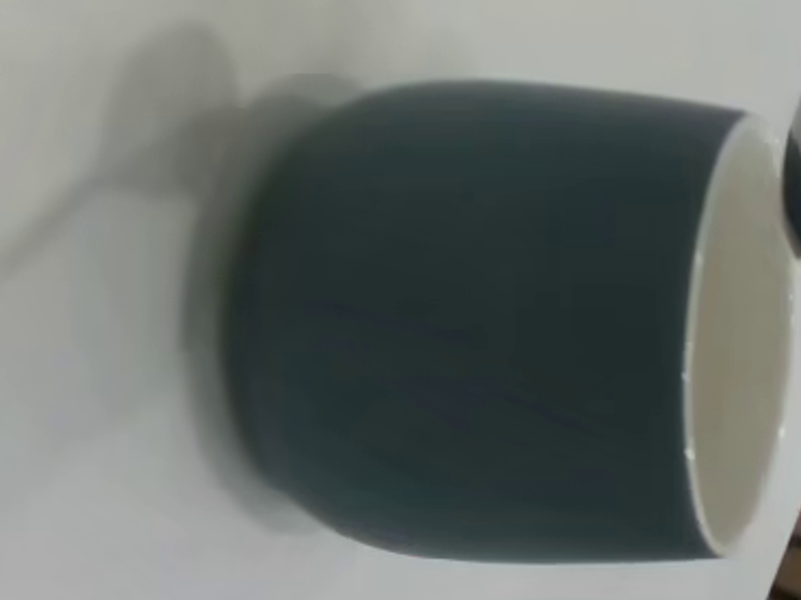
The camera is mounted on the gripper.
Operator: Judging by the image, how wide do you think the grey cup @ (488, 349) is?
Robot: Approximately 111 mm
Operator: Give me the depth of the grey cup @ (488, 349).
Robot: Approximately 223 mm
